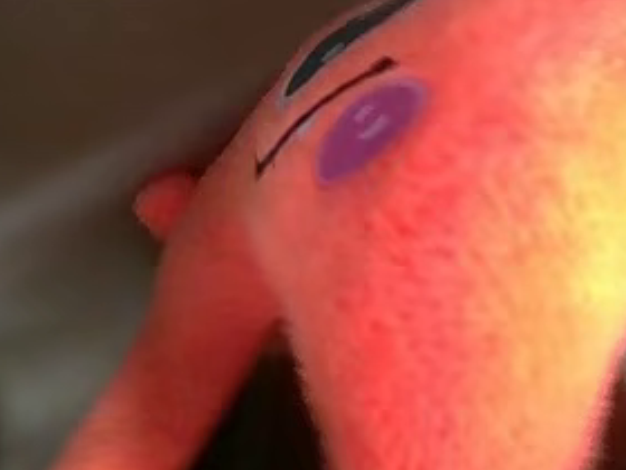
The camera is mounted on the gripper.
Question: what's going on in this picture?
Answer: a close-up of a fuzzy pinkish-red plush toy with a purple oval and dark markings on it, against a blurry dark grey-brown background.

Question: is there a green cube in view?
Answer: no, there isn't

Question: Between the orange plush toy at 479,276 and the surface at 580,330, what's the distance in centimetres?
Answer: Taking depth into account, the orange plush toy at 479,276 and the surface at 580,330 are 0.9 centimetres apart.

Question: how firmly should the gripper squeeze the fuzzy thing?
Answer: gently, it looks soft

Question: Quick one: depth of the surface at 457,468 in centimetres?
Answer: From the lens, the surface at 457,468 is about 6.0 centimetres away.

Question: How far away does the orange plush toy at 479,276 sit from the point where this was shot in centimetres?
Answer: As far as I can tell, the orange plush toy at 479,276 is 6.4 centimetres from the camera.

